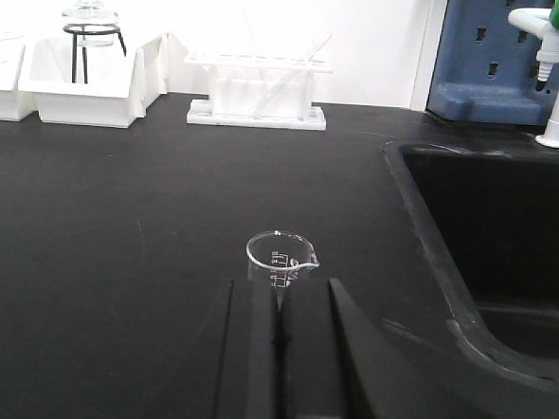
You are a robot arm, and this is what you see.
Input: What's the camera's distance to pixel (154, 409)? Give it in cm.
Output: Around 7.3 centimeters.
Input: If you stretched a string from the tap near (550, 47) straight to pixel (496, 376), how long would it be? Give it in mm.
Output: Around 383 millimeters.
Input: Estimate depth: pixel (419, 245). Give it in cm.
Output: Around 44.7 centimeters.
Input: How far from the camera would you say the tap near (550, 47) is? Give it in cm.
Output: Around 51.2 centimeters.
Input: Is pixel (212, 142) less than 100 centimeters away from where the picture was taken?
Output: Yes.
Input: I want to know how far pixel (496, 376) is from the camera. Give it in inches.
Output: Around 12.2 inches.
